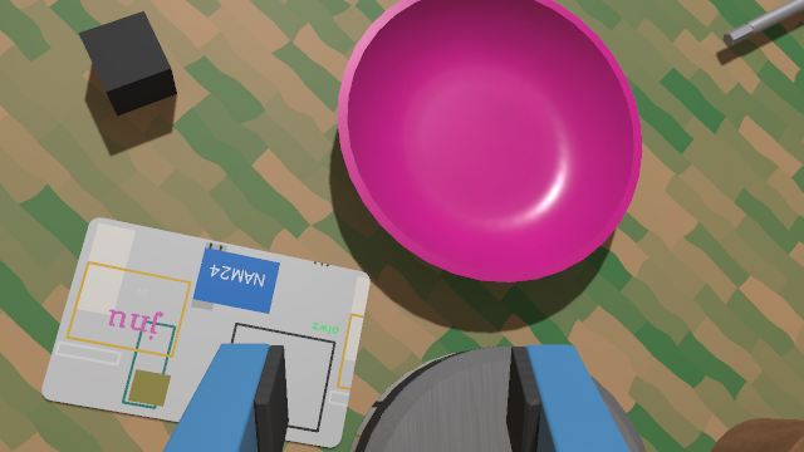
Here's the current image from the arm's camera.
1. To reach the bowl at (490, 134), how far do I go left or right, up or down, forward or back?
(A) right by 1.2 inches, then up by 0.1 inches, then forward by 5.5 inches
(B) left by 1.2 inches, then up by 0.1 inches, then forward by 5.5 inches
(A) right by 1.2 inches, then up by 0.1 inches, then forward by 5.5 inches
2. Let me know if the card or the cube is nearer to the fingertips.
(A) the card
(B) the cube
(A) the card
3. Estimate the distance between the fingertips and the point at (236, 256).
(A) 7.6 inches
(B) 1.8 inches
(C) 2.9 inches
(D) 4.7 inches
(D) 4.7 inches
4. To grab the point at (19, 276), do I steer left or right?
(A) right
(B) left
(B) left
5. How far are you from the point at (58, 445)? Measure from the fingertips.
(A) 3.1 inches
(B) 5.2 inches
(B) 5.2 inches
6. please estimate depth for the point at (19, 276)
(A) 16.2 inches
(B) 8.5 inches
(B) 8.5 inches
